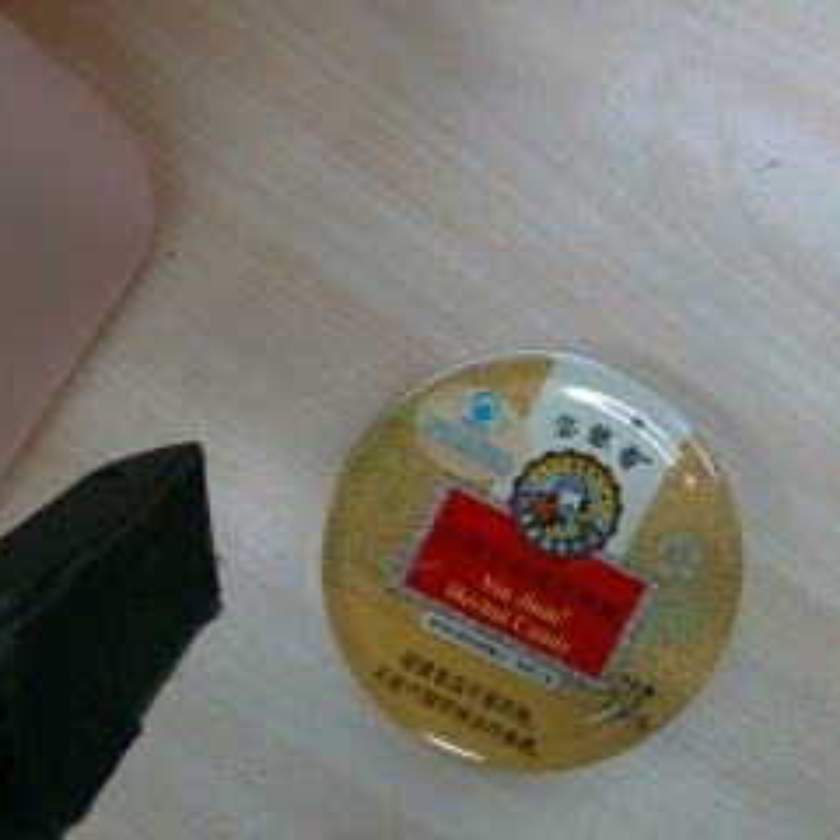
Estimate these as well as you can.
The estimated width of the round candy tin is 0.069m.
